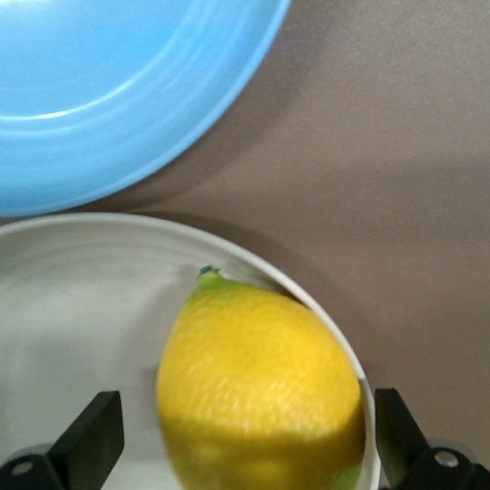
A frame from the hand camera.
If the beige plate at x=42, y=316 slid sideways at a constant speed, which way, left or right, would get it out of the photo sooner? Left.
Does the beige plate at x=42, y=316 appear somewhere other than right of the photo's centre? Yes.
